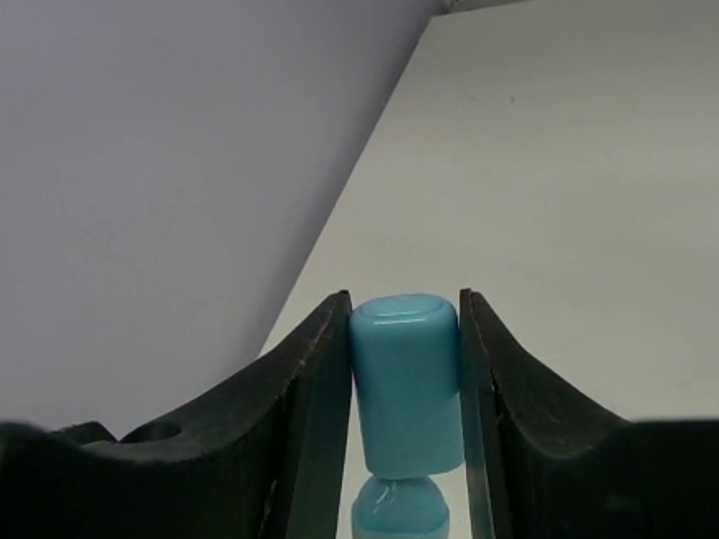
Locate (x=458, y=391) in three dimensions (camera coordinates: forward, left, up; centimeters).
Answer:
(13.3, -2.0, -2.4)

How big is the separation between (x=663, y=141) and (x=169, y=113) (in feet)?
1.40

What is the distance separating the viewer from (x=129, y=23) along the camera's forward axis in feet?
1.86

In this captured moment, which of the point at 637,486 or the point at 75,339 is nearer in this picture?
the point at 637,486

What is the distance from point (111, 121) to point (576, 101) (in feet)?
1.32

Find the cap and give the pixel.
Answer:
(405,379)

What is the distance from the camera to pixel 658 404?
39.3cm

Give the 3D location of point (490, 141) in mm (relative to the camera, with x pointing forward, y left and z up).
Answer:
(604, -124, 121)

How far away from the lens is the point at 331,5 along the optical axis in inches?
27.31

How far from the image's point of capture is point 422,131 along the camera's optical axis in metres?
0.68

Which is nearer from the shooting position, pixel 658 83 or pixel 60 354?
pixel 658 83

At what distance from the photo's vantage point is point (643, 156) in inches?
18.99

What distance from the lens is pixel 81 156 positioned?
56.0 cm

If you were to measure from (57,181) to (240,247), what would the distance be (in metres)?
0.18

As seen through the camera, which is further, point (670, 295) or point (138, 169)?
point (138, 169)

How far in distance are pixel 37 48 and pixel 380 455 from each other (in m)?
0.50

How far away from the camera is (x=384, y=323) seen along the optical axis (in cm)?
14.2

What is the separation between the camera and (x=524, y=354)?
10.4 centimetres
